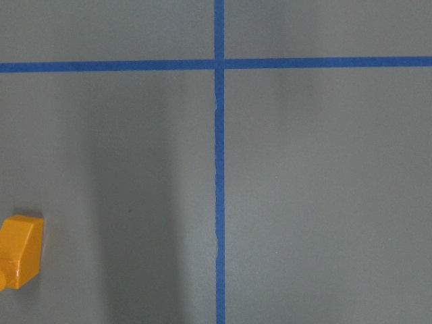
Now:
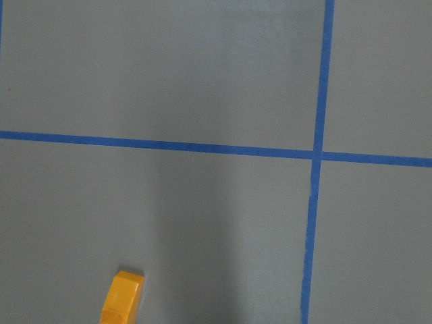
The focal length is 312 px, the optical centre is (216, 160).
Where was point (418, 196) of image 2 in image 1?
[328, 99]
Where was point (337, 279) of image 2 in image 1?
[252, 197]
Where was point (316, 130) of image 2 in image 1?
[216, 35]
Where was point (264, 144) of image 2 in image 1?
[161, 56]
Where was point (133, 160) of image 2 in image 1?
[14, 88]
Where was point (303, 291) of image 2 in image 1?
[217, 214]
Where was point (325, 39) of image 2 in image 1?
out of view
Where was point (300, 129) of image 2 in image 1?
[198, 36]
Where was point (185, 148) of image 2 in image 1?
[72, 69]
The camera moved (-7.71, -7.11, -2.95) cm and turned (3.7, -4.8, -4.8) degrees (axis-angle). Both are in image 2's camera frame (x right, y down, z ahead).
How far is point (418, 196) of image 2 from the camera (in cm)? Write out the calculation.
Match in image 1: (328, 99)
Lens distortion: small
Corrected for the turn = (328, 99) rotated by (-3.7, 4.8, 4.8) degrees = (361, 129)
Disparity in y = 129 - 196 = -67 px
Pixels from centre = 129 - 160 = -31 px
Depth = (focal length × move down - pixels from centre × move ahead) / disparity = (312 × (-7.11) - (-31) × (-2.95)) / (-67) = (-2218.32 - 91.45) / (-67) = -2309.77 / (-67) = 34.5 cm
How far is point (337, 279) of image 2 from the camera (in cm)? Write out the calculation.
Match in image 1: (252, 197)
Lens distortion: small
Corrected for the turn = (252, 197) rotated by (-3.7, 4.8, 4.8) degrees = (275, 222)
Disparity in x = 275 - 337 = -62 px
Pixels from centre = 275 - 216 = 59 px
Depth = (focal length × move right - pixels from centre × move ahead) / disparity = (312 × (-7.71) - 59 × (-2.95)) / (-62) = (-2405.52 - (-174.05)) / (-62) = -2231.47 / (-62) = 36.0 cm
